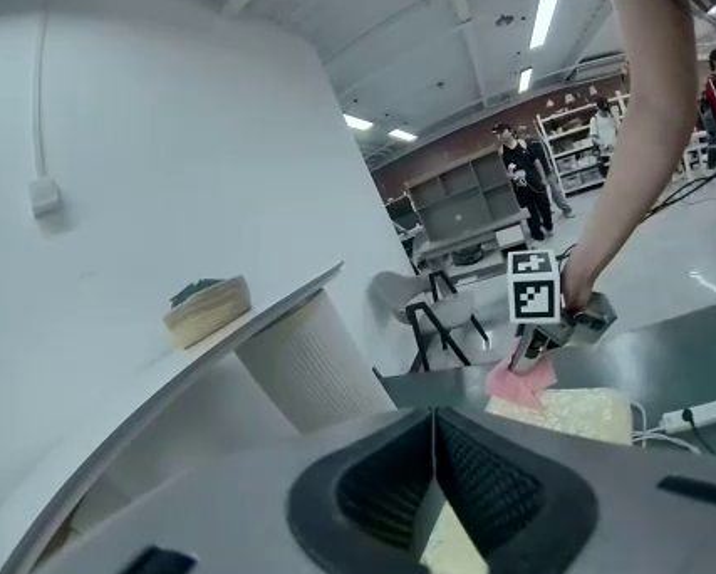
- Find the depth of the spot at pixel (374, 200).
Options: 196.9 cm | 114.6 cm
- 196.9 cm
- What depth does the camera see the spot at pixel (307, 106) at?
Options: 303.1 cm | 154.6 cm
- 154.6 cm
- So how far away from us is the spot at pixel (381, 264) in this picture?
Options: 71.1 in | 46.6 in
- 71.1 in
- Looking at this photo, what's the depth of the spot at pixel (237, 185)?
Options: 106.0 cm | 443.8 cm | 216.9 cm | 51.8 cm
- 106.0 cm
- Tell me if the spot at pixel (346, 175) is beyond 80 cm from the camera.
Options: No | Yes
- Yes
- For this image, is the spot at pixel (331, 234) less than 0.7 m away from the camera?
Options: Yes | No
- No
